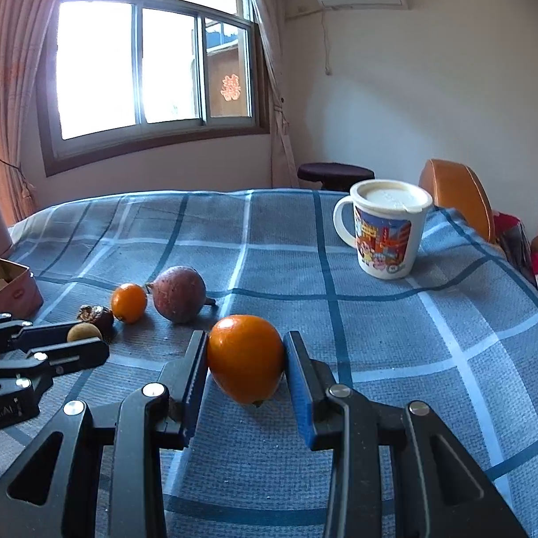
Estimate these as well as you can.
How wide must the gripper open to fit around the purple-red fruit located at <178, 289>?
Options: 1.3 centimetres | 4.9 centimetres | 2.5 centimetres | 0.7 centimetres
4.9 centimetres
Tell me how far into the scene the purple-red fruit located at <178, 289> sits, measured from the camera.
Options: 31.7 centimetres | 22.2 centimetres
22.2 centimetres
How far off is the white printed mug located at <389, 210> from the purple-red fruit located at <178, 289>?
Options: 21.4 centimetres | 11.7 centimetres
21.4 centimetres
